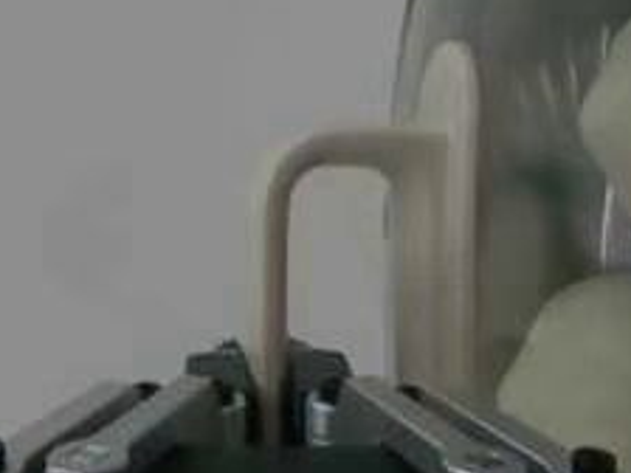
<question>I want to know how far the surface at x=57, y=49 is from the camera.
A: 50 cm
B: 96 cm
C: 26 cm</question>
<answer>A</answer>
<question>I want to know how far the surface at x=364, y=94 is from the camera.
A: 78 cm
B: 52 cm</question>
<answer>B</answer>
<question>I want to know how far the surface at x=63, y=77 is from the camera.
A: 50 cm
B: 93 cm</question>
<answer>A</answer>
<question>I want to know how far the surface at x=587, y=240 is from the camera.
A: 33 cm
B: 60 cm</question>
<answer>A</answer>
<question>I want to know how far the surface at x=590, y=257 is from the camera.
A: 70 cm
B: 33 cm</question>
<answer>B</answer>
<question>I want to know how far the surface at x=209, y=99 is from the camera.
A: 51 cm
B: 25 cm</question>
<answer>A</answer>
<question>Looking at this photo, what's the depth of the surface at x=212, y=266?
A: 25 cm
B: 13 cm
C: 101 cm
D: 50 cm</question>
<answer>D</answer>
